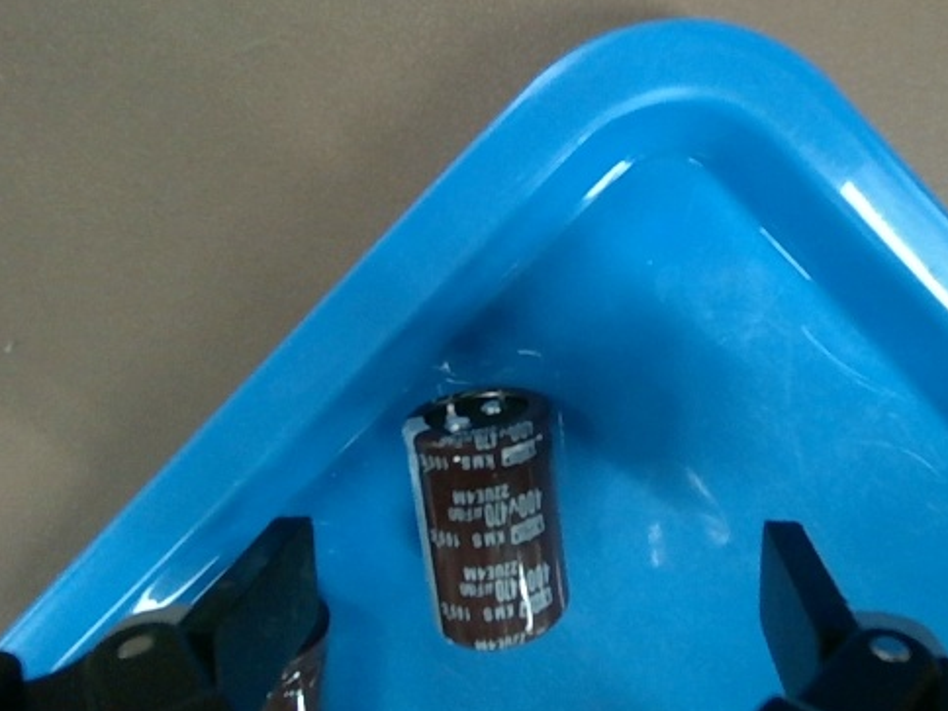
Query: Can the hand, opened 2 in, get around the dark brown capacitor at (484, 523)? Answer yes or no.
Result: Yes
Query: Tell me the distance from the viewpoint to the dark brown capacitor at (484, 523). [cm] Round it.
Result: The distance from the camera to the dark brown capacitor at (484, 523) is 15 cm.
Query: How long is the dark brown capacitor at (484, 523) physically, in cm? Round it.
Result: The estimate for the length of the dark brown capacitor at (484, 523) is 5 cm.
